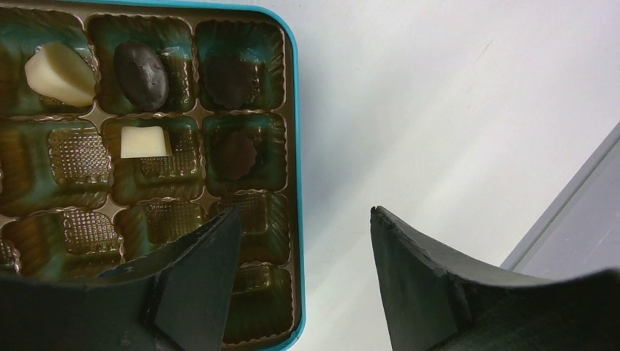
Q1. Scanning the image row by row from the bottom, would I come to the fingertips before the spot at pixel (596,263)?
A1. no

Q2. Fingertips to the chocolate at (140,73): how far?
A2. 0.107 m

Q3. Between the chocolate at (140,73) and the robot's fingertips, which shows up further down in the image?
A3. the robot's fingertips

